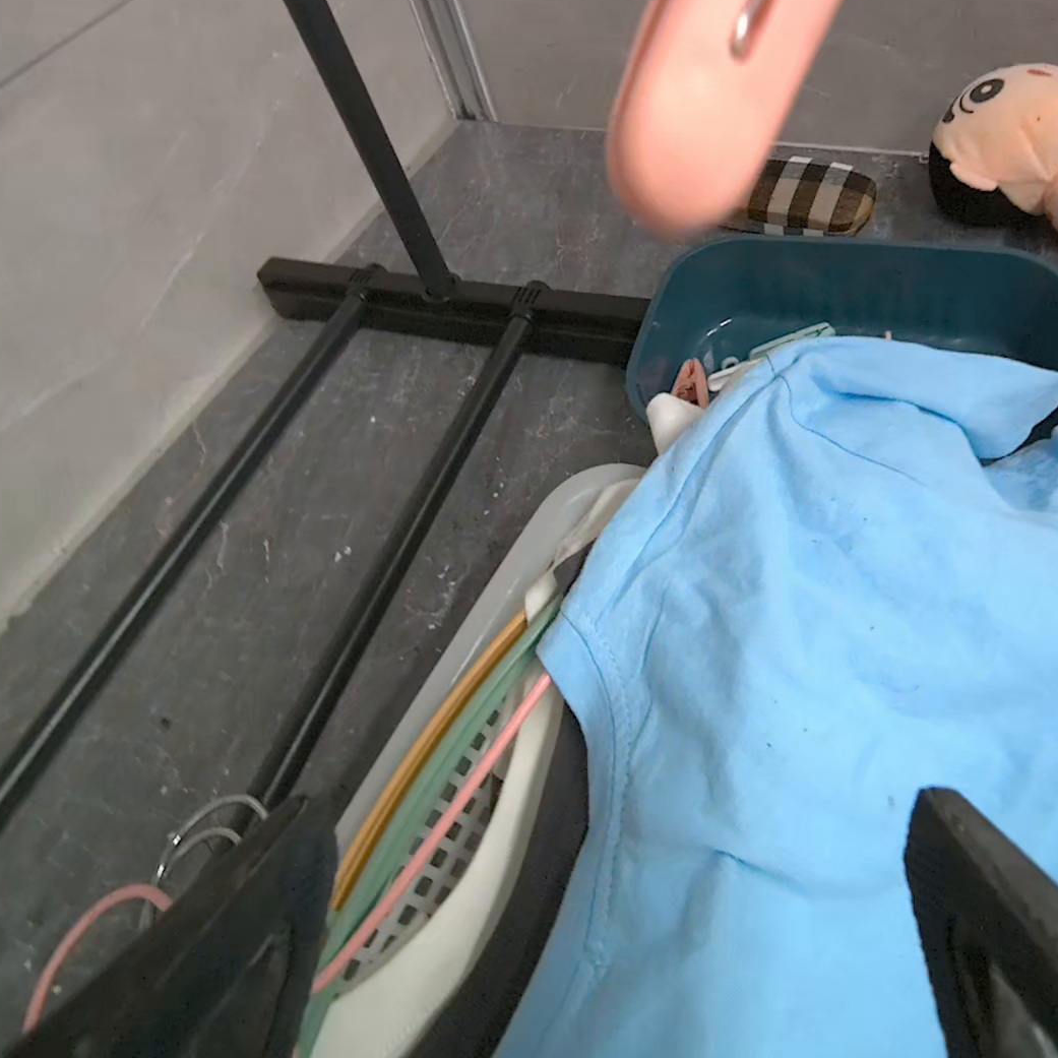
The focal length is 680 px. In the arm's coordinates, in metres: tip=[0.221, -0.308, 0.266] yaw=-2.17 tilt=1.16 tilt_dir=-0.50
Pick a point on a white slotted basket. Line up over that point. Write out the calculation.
White slotted basket: pixel (470, 821)
Going straight down, the gripper lands at: (708, 935)
Offset right in the picture ≈ -0.088 m
Offset up in the picture ≈ 0.038 m
Picture right, in the arm's axes = (cos(yaw), sin(yaw)) = (cos(-2.17), sin(-2.17)) = (-0.564, -0.826)
Picture up, in the arm's axes = (-sin(yaw), cos(yaw)) = (0.826, -0.564)
Move = offset right × picture right + offset up × picture up = -0.088 × (-0.564, -0.826) + 0.038 × (0.826, -0.564) = (0.081, 0.051) m
New position = tip + move = (0.221, -0.308) + (0.081, 0.051) = (0.302, -0.257) m
Length of the move = √(0.081² + 0.051²) = 0.096 m
Lined up before the move (within 0.02 m)? 0.096 ≥ 0.02, so no
